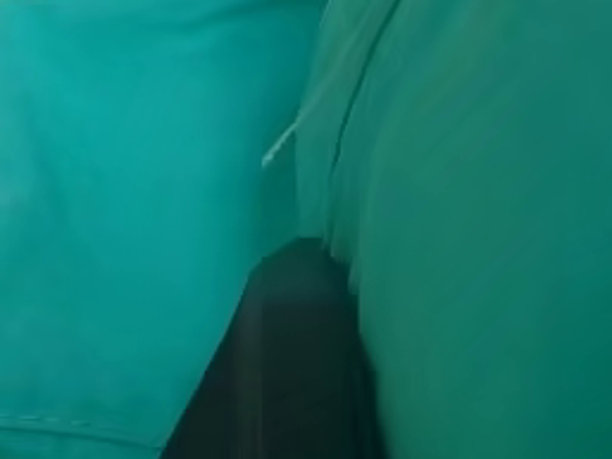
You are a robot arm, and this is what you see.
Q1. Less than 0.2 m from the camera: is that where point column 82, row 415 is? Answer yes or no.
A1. yes

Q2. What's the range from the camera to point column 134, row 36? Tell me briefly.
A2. The camera depth at point column 134, row 36 is 0.138 m.

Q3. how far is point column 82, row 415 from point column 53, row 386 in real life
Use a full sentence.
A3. The 3D distance between point column 53, row 386 and point column 82, row 415 comes to 0.005 m.

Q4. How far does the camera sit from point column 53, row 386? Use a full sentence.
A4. The range from the camera to point column 53, row 386 is 0.108 m.

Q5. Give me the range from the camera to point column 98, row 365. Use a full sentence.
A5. The camera is separated from point column 98, row 365 by 0.109 m.

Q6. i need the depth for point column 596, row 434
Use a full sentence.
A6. Seen from the camera, point column 596, row 434 lies at a depth of 0.069 m.

